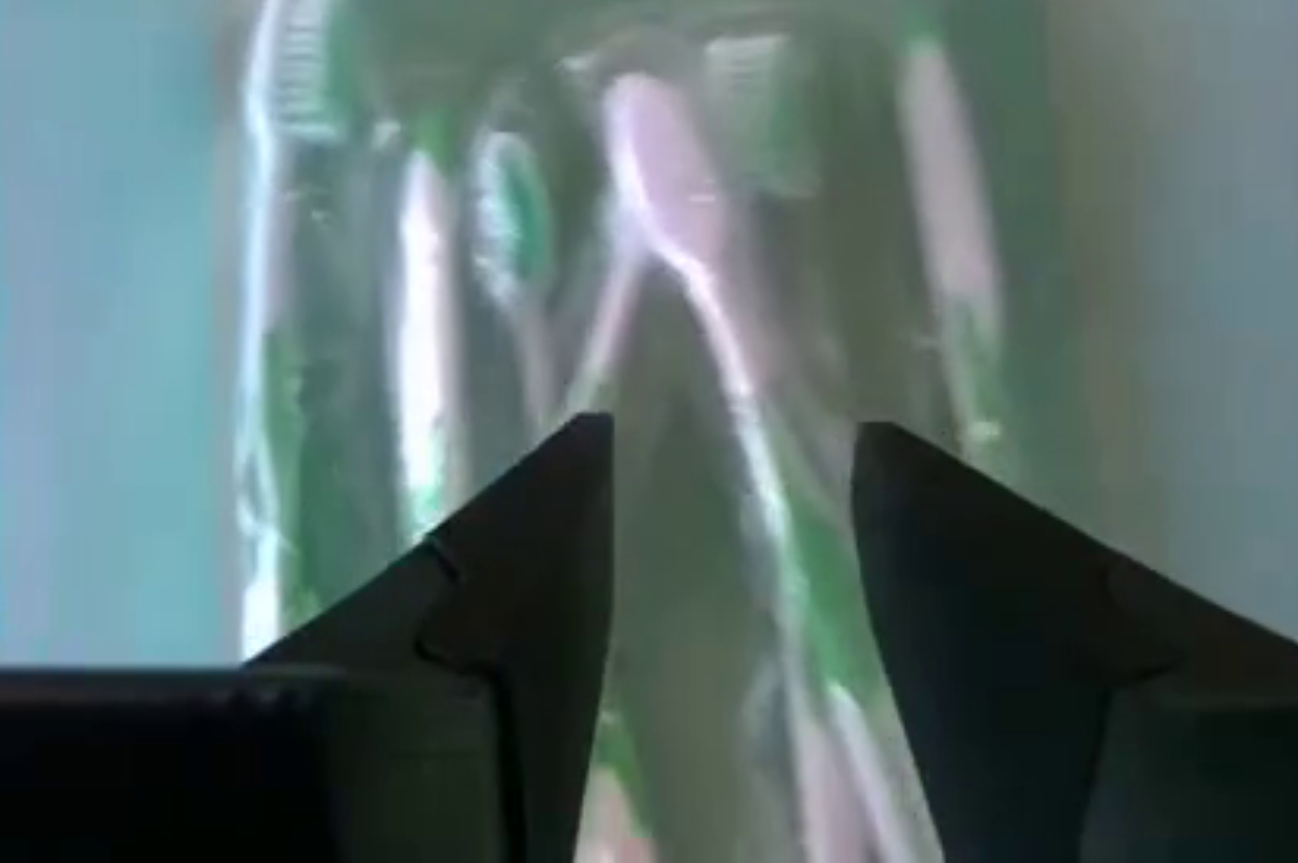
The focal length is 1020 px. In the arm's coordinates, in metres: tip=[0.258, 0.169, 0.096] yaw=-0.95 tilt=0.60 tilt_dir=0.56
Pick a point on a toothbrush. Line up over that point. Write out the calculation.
Toothbrush: pixel (817, 581)
Spot straight below the gripper: (690, 514)
Error right in the picture ≈ 0.021 m
Error up in the picture ≈ -0.012 m
Picture right, in the arm's axes = (cos(yaw), sin(yaw)) = (cos(-0.95), sin(-0.95)) = (0.582, -0.813)
Picture up, in the arm's axes = (-sin(yaw), cos(yaw)) = (0.813, 0.582)
Move = error right × picture right + error up × picture up = 0.021 × (0.582, -0.813) + (-0.012) × (0.813, 0.582) = (0.002, -0.024) m
Goal = tip + move = (0.258, 0.169) + (0.002, -0.024) = (0.260, 0.145) m
Length of the move = √(0.002² + (-0.024)²) = 0.024 m
Lined up before the move (within 0.02 m)? 0.024 ≥ 0.02, so no
